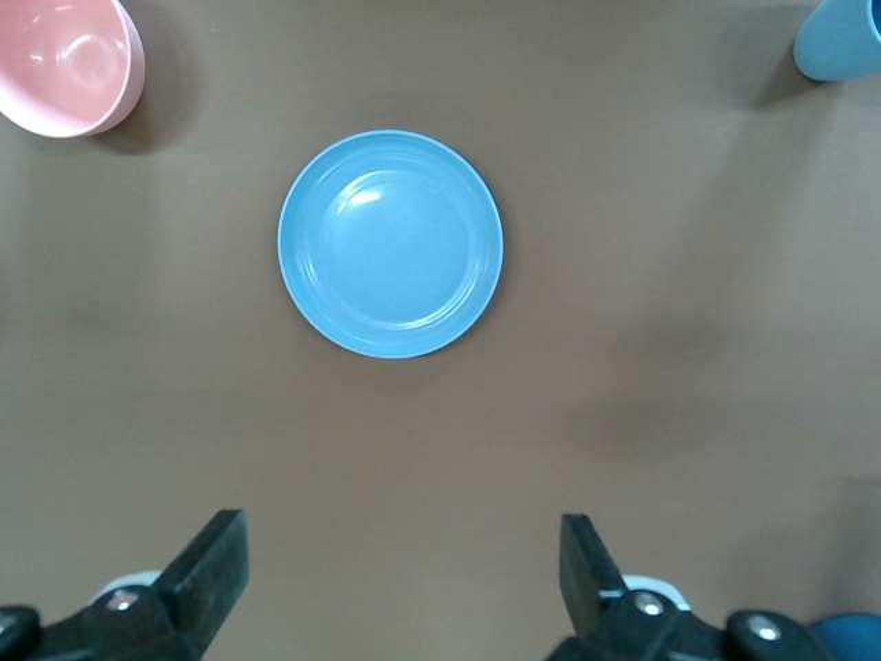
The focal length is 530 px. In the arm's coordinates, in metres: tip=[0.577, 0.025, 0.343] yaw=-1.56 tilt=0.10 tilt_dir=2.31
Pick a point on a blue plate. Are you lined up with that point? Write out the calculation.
Blue plate: at (390, 227)
Where the gripper would land: (455, 332)
Error right in the picture ≈ -0.058 m
Error up in the picture ≈ 0.095 m
Picture right, in the arm's axes = (cos(yaw), sin(yaw)) = (cos(-1.56), sin(-1.56)) = (0.011, -1.000)
Picture up, in the arm's axes = (-sin(yaw), cos(yaw)) = (1.000, 0.011)
Move = error right · picture right + error up · picture up = -0.058 · (0.011, -1.000) + 0.095 · (1.000, 0.011) = (0.094, 0.059) m
New position = tip + move = (0.577, 0.025) + (0.094, 0.059) = (0.671, 0.084) m
Distance to move = √(0.094² + 0.059²) = 0.111 m
Lined up (within 0.02 m)? 0.111 ≥ 0.02, so no
